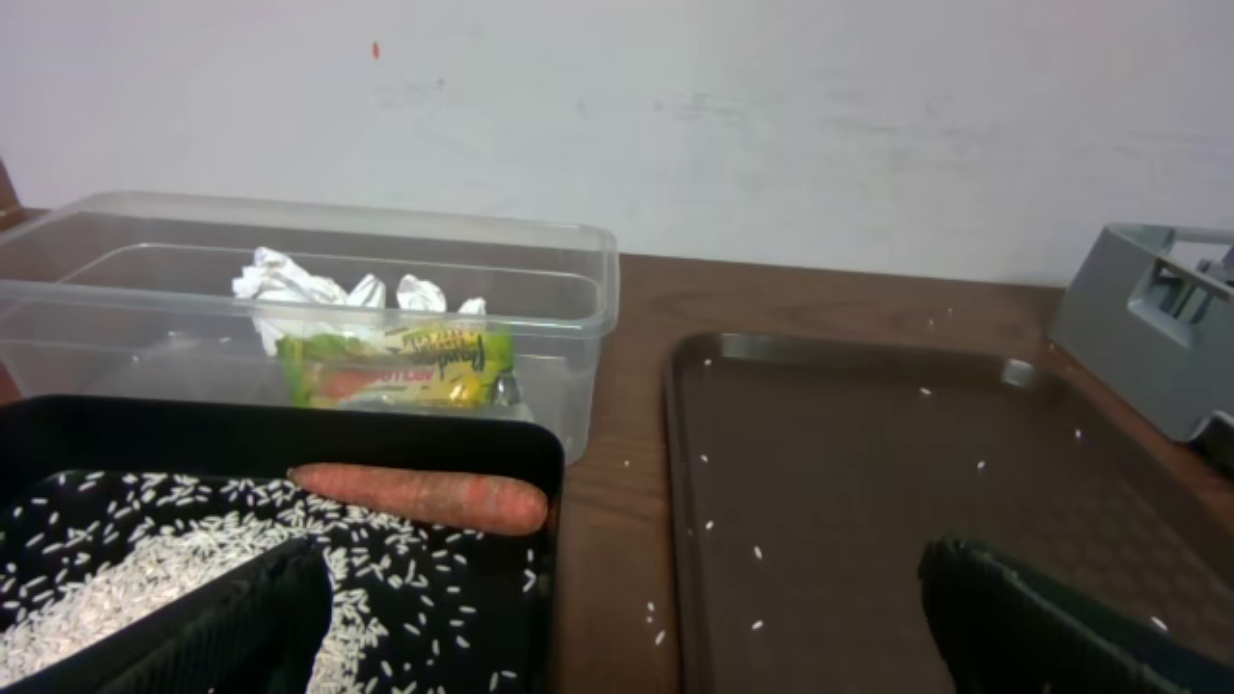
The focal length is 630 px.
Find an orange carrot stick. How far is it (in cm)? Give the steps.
Location: (417, 496)
Edges: (290, 472), (550, 513)
Span in pixels = sqrt((550 - 290)^2 + (513 - 472)^2) = 263 px
Actual span ≈ 13.4 cm
Distance = focal length * actual span / span in pixels = 630 * 13.4 / 263 = 32.1 cm
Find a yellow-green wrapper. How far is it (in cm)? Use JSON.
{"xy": [394, 363], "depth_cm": 32.5}
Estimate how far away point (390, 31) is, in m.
0.52
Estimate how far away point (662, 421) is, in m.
0.40
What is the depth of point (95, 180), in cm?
58.0
